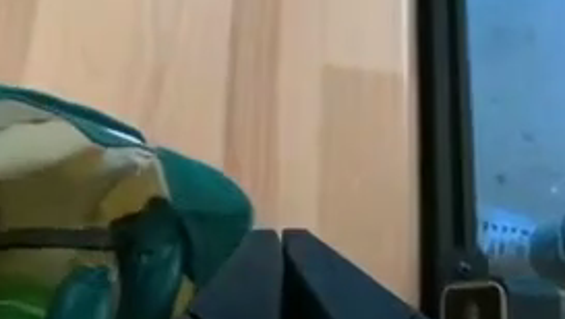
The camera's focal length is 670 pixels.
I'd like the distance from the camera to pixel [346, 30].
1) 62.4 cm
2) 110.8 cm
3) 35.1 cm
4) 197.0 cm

3)

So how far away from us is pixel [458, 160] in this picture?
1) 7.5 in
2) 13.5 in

2)

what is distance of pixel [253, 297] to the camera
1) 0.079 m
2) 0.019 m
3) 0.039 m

1)

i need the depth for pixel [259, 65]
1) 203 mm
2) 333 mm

2)

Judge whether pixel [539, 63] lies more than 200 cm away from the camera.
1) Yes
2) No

2)

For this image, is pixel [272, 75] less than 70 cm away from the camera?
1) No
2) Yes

2)

